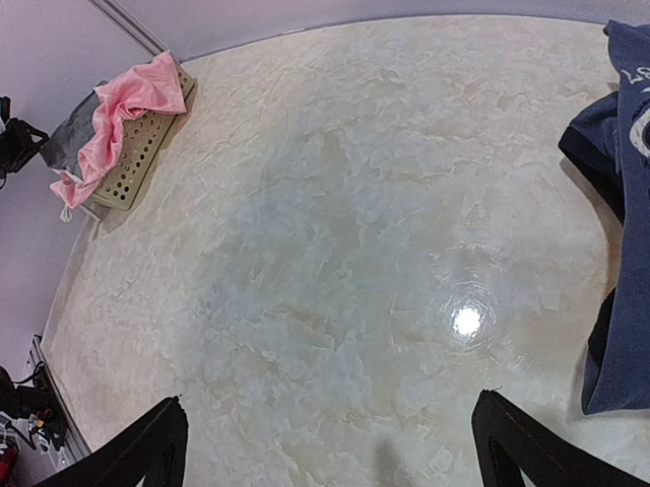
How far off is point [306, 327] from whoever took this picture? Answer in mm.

Approximately 278 mm.

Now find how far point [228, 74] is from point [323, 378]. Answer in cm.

Approximately 49.3 cm.

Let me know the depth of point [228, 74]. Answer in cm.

Approximately 51.6 cm.

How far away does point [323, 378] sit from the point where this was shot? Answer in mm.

Approximately 254 mm.

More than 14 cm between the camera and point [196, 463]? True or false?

True.

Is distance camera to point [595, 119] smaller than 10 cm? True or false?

False.

